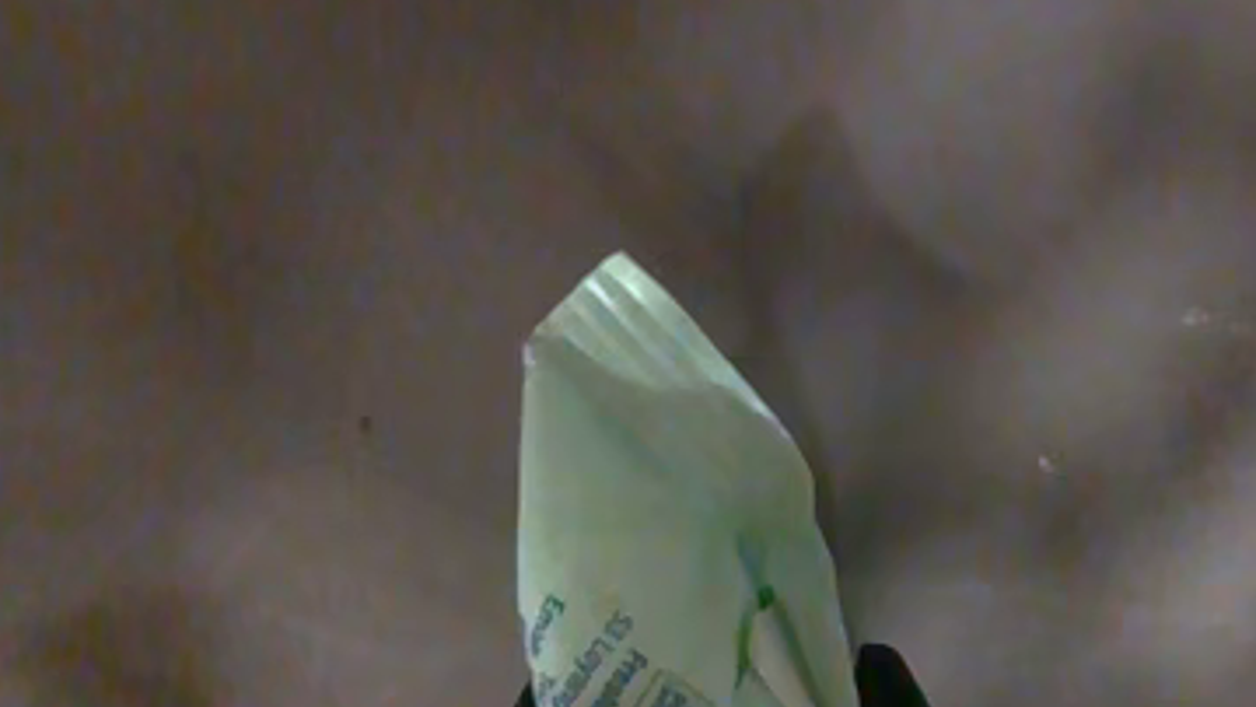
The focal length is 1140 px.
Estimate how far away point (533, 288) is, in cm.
9.8
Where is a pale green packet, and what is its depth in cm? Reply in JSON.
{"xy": [680, 593], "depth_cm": 7.6}
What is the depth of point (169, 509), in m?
0.102
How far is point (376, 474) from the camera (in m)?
0.101
